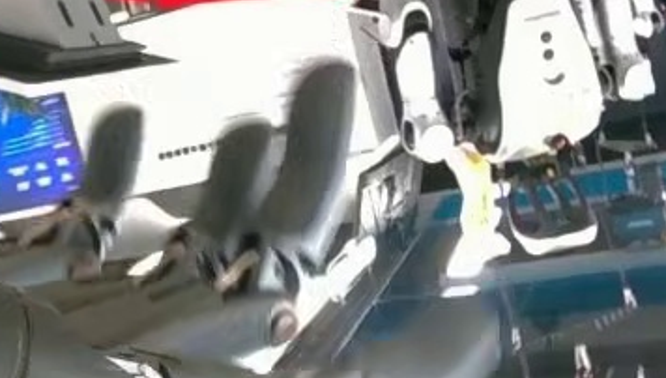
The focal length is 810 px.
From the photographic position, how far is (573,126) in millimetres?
1934

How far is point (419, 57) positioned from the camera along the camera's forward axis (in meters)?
1.92

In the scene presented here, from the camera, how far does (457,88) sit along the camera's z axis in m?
2.01

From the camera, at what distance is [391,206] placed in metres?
5.48
